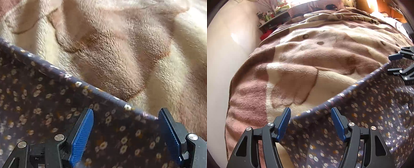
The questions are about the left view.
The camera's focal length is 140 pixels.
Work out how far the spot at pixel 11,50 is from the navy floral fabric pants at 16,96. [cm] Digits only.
6.4
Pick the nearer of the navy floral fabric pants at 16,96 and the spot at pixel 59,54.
navy floral fabric pants at 16,96
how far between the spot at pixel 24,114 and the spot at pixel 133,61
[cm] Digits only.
16.1
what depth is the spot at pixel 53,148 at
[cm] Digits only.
7.2
